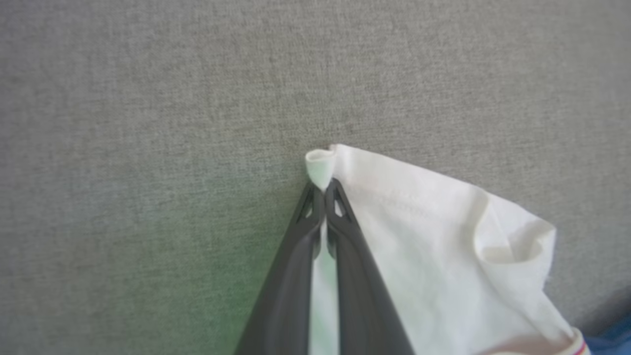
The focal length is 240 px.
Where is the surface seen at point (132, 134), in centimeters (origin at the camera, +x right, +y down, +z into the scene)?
(-6.4, -1.2, 8.3)

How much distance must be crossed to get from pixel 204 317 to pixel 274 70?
0.312 feet

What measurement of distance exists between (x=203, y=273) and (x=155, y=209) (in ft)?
0.10

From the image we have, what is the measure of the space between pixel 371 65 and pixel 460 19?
4.3cm

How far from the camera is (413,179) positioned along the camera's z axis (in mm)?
94

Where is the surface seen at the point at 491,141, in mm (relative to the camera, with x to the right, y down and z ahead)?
(72, -11, 96)

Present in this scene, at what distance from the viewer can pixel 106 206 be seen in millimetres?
83

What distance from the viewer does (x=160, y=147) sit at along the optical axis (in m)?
0.08

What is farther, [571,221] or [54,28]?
[571,221]

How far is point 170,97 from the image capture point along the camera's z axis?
8.4 centimetres

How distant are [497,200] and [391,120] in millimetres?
56

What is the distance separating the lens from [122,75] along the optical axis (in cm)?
8.2

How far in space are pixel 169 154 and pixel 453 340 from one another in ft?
0.45

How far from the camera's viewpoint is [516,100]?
9.6cm

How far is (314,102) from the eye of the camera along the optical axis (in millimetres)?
88

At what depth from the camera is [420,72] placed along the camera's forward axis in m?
0.09

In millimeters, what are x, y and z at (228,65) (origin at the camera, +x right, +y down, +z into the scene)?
(-31, -37, 85)

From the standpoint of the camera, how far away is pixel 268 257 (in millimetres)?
90

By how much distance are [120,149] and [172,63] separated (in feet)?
0.12
